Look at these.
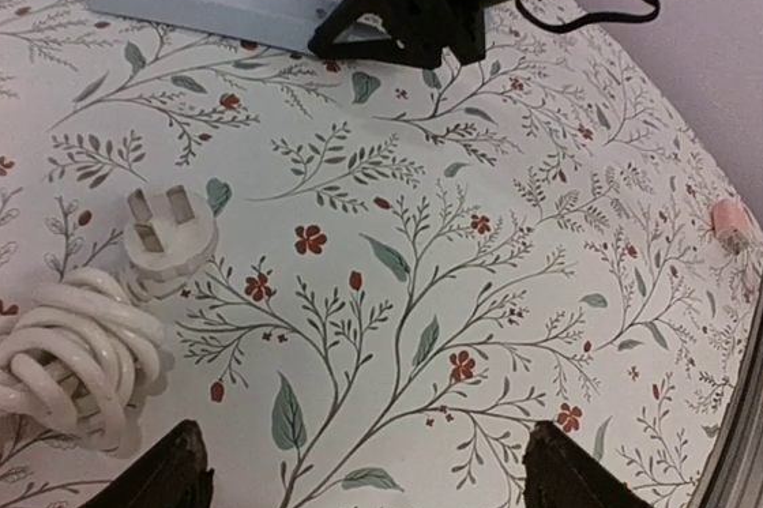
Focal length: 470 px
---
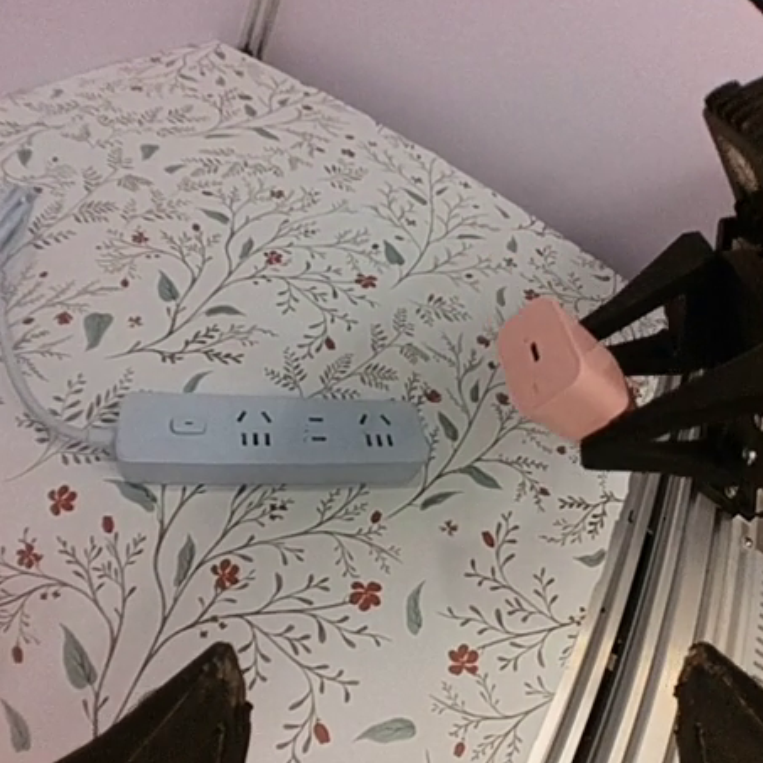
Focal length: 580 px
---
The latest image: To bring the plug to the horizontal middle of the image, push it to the left.
